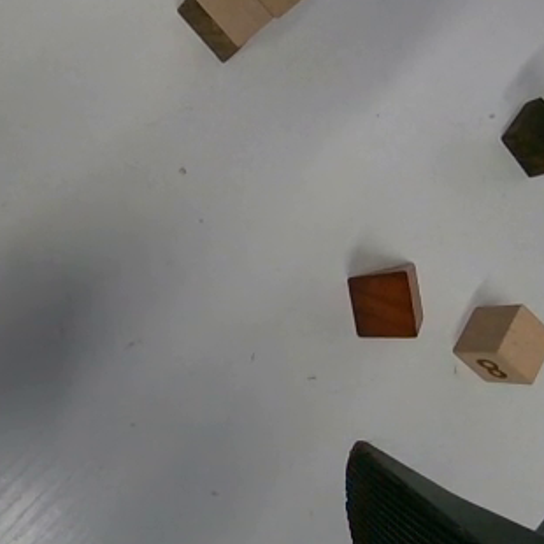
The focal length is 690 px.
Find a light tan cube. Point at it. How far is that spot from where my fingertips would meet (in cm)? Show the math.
Where the fingertips would meet: at (143, 453), depth ≈ 14.9 cm
Light tan cube: at (502, 344), depth ≈ 33.2 cm
Forward = object depth − fingertip depth = 33.2 − 14.9 = 18.3 cm
Right of the fingertips ≈ 16.7 cm
Down from the fingertips ≈ -3.0 cm
Distance = √(forward² + right² + down²) = √(18.3² + 16.7² + (-3.0)²) = 25.0 cm
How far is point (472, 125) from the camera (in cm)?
35.7
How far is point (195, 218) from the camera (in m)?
0.30
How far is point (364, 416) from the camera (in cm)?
33.7
